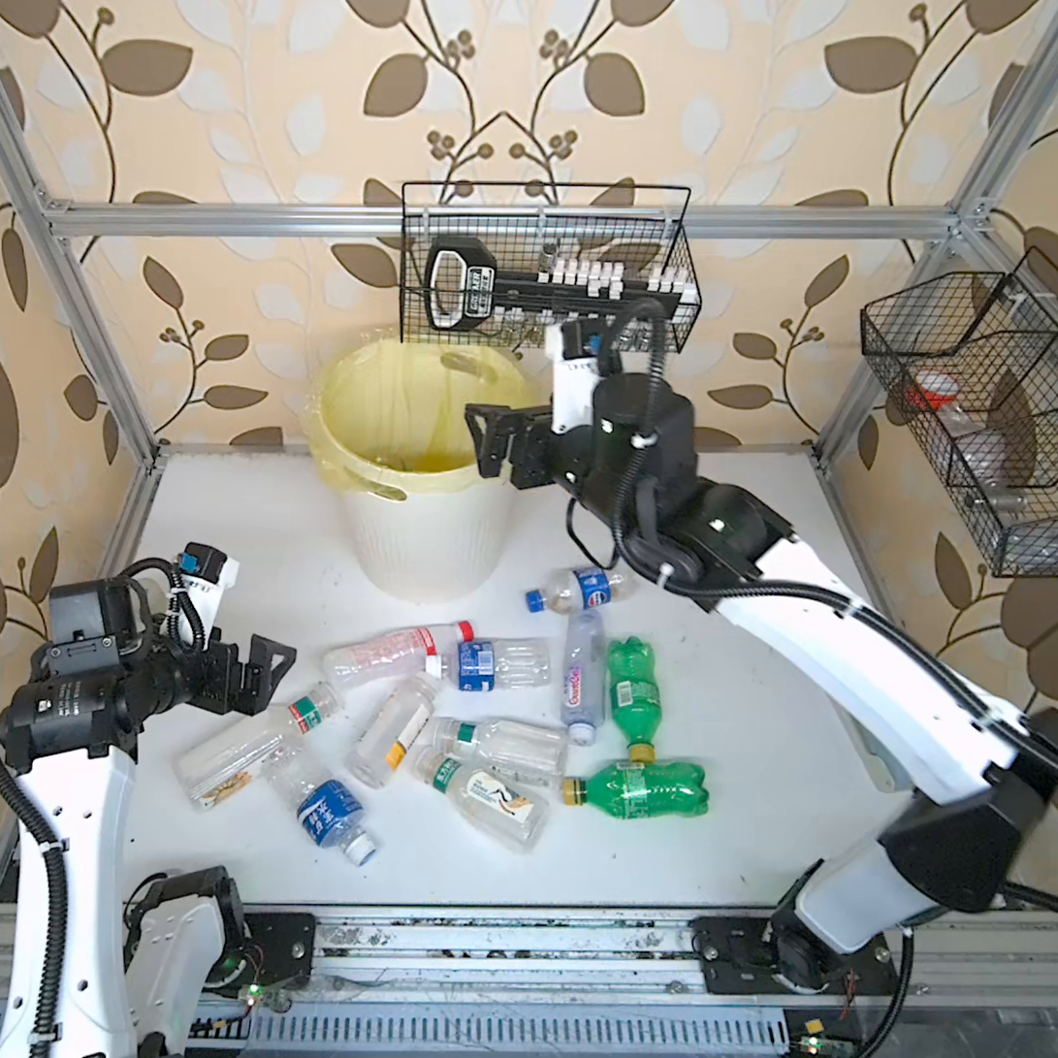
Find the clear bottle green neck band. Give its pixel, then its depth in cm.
(527, 754), 87.7 cm
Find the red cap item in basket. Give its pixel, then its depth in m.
(935, 389), 0.817 m
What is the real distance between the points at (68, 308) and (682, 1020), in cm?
115.5
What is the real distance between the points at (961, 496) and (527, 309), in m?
0.515
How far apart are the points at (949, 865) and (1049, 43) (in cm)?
87.2
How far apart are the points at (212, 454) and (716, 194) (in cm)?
85.8
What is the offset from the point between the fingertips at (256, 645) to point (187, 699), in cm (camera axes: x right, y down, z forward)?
-3.1, 2.8, -11.2
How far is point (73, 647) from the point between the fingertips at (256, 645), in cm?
22.2
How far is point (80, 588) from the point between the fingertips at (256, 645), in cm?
22.9
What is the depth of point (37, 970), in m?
0.396
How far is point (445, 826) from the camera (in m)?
0.841
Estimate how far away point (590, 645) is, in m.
0.977
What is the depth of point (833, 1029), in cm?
71.9
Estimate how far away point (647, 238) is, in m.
0.929
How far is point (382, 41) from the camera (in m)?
0.787
